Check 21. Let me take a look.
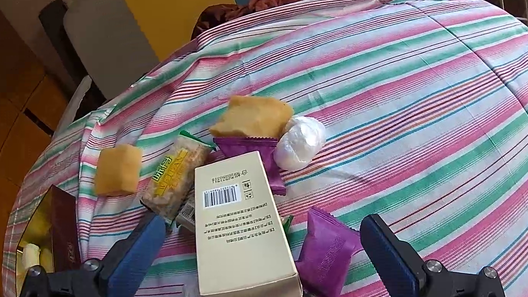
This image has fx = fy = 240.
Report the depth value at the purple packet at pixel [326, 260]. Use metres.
0.144
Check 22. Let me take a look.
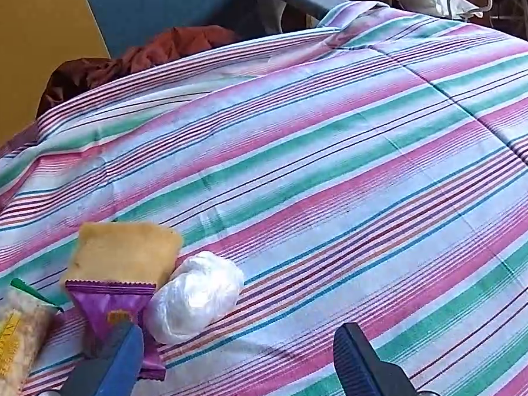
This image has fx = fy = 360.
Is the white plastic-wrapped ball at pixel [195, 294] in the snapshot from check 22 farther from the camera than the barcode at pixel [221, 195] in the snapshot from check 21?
yes
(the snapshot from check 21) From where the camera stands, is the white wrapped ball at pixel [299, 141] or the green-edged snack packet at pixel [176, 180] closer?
white wrapped ball
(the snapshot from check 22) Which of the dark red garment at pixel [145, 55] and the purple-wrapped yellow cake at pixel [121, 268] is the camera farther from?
dark red garment
